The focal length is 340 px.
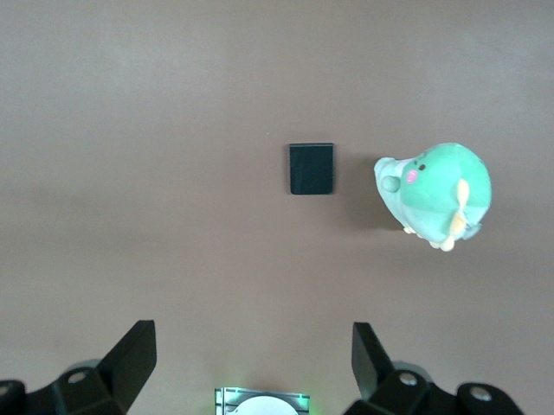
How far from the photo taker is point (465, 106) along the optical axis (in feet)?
1.72

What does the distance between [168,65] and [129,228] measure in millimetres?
294

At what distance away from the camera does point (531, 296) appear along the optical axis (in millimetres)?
605

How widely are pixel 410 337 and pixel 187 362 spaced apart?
0.45 m

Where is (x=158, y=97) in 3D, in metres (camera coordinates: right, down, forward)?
(-0.197, -0.183, 0.546)

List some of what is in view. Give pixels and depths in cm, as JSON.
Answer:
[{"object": "phone", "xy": [312, 169], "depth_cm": 56.2}, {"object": "green plush dinosaur", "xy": [434, 194], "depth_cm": 38.8}]

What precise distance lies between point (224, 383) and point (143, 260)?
1.015 ft

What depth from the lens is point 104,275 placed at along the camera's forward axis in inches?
25.18

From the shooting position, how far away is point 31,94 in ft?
1.82

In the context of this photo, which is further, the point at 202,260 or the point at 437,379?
the point at 437,379

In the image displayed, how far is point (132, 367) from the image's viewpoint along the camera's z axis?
126 millimetres

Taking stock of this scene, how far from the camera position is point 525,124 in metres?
0.53

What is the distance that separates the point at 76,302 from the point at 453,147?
2.334 ft

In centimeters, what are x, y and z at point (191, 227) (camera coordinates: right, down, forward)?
(-15.8, 3.4, 60.4)

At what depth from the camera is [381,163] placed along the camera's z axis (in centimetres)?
53.6

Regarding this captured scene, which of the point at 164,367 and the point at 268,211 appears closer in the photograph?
the point at 268,211

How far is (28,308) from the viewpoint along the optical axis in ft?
2.19

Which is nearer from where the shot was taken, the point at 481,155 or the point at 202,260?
the point at 481,155
